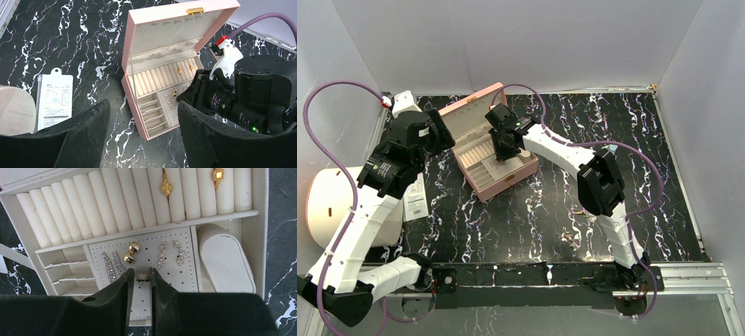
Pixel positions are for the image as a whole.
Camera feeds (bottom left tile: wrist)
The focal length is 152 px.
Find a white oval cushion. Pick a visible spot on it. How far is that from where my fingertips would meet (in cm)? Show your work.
Where the fingertips would meet: pixel (140, 271), depth ≈ 14.9 cm
White oval cushion: pixel (224, 259), depth ≈ 12.6 cm
Forward = object depth − fingertip depth = 12.6 − 14.9 = -2.3 cm
Right of the fingertips ≈ 7.1 cm
Down from the fingertips ≈ -1.3 cm
Distance = √(forward² + right² + down²) = √((-2.3)² + 7.1² + (-1.3)²) = 7.6 cm
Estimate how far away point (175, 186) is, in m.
0.13
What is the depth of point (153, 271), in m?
0.14
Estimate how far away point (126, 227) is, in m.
0.15
